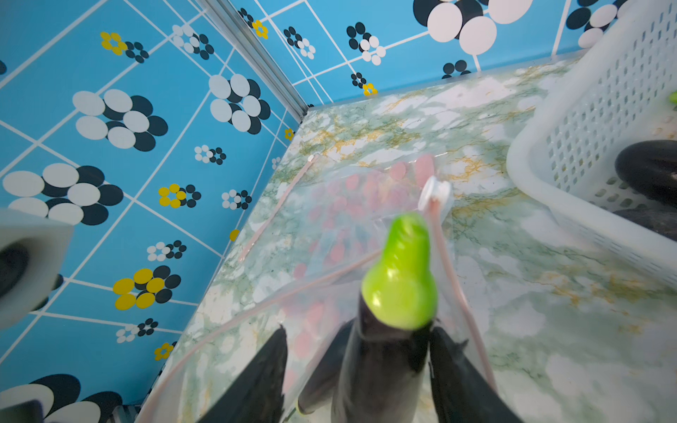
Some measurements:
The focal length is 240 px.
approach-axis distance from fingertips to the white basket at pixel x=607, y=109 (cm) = 17.3
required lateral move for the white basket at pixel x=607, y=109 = right
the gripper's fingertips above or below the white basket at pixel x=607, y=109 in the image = below
